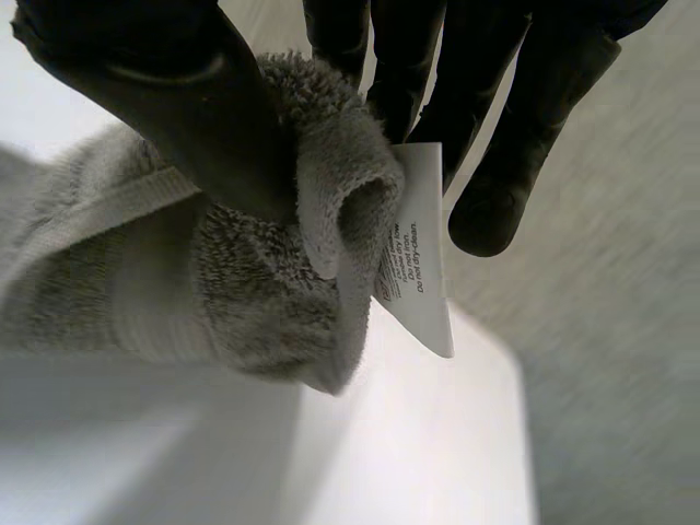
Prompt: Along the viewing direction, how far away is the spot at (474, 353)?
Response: 61.7 cm.

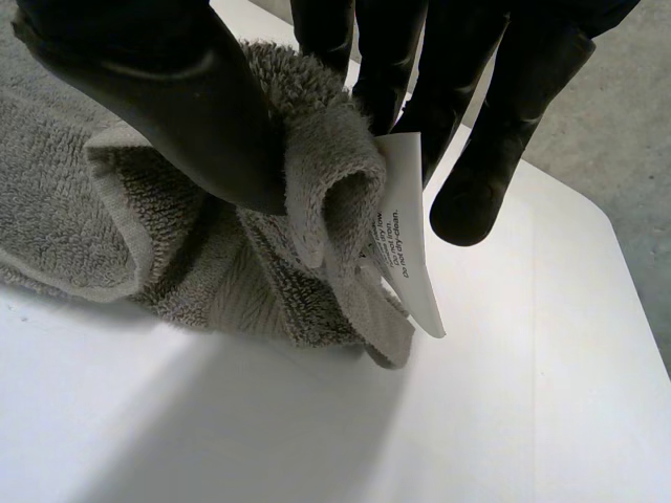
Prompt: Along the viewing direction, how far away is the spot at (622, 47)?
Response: 51.6 cm.

